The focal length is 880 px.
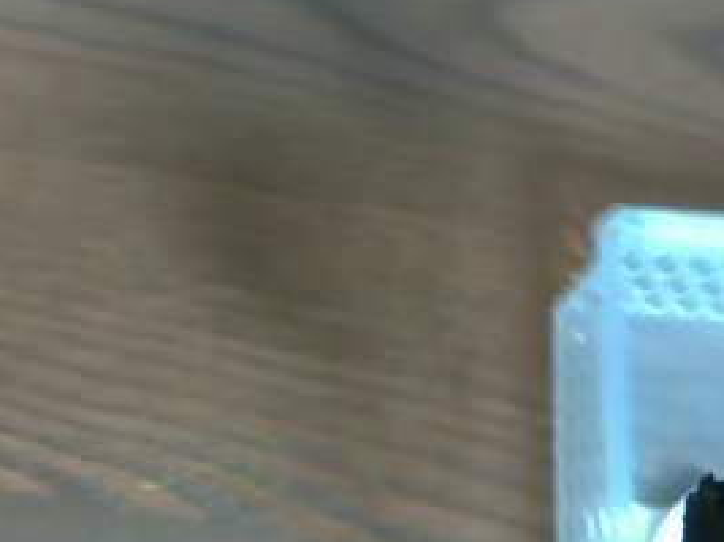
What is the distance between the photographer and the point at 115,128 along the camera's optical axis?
0.394m

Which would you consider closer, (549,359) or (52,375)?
(52,375)

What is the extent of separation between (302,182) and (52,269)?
117 millimetres

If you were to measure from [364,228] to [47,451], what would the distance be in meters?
0.164

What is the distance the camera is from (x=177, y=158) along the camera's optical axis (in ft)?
1.292

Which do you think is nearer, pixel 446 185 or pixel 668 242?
pixel 668 242

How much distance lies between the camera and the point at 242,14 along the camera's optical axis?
419mm

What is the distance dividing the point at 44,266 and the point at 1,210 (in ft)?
0.112

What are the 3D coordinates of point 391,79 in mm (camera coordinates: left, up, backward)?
(-13, 91, -419)

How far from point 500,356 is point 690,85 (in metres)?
0.168

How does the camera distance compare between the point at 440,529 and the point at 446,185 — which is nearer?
the point at 440,529

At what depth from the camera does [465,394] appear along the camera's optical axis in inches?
14.93

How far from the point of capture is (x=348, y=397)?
1.221ft

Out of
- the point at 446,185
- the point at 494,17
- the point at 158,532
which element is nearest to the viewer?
the point at 158,532

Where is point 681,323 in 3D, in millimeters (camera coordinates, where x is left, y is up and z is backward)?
(-135, -22, -398)

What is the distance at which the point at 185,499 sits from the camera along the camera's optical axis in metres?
0.351

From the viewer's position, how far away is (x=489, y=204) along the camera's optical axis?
40.6 centimetres

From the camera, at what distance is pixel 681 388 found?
1.281ft

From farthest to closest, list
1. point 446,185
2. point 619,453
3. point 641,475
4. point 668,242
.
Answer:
1. point 446,185
2. point 641,475
3. point 668,242
4. point 619,453

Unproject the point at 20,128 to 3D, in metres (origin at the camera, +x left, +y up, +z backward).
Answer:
(0.158, 0.065, -0.388)

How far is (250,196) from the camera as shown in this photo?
15.47 inches

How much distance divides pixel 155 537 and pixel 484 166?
21.5 cm

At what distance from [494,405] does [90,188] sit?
0.652 ft
